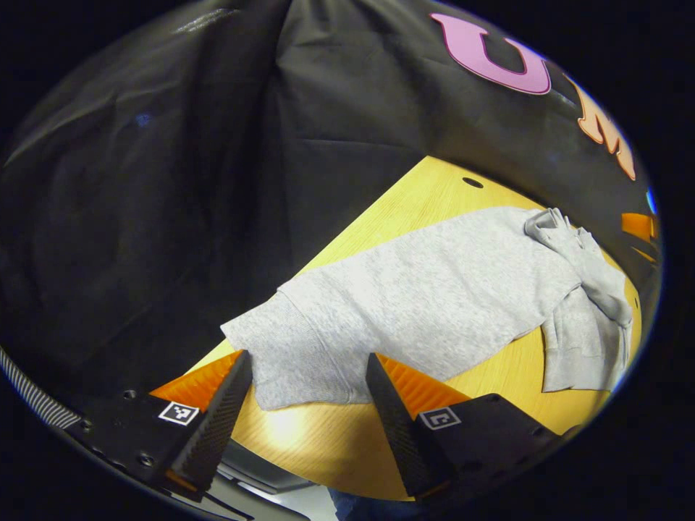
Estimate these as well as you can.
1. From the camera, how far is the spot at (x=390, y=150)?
Roughly 55.2 cm from the viewpoint.
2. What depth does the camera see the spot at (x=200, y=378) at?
That's 8.7 cm.
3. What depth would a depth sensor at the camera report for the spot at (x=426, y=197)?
Looks like 36.2 cm.
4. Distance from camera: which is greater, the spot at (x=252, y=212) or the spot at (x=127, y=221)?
It would be the spot at (x=252, y=212).
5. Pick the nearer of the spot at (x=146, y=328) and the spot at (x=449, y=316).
The closer one is the spot at (x=449, y=316).
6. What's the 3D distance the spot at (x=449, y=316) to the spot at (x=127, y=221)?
40.8 cm
